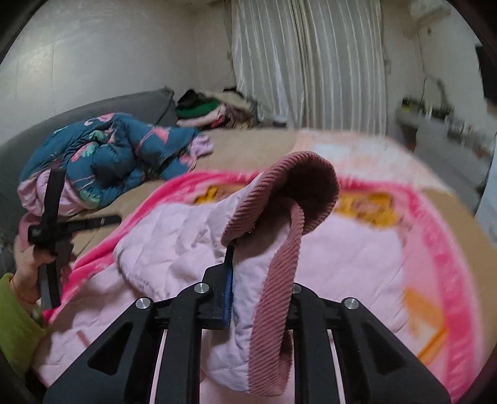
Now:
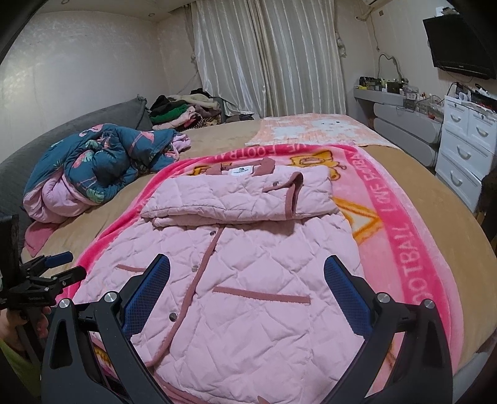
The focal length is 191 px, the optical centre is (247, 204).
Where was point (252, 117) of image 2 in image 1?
[286, 126]
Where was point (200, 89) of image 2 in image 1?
[234, 88]
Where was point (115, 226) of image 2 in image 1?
[94, 255]
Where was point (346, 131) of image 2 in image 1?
[398, 162]
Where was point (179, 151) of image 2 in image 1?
[197, 157]
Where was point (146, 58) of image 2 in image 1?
[179, 48]
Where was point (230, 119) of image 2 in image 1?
[262, 124]
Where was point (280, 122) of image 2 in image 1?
[320, 138]
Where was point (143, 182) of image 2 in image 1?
[147, 191]
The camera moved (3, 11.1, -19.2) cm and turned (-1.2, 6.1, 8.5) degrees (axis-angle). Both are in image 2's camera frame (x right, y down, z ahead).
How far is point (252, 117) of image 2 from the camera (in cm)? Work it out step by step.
Same point in image 1: (286, 126)
Lens distortion: too large to triangulate
Depth ≈ 244.6 cm
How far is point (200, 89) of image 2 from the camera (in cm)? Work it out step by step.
Same point in image 1: (234, 88)
Lens distortion: too large to triangulate
Depth ≈ 242.3 cm
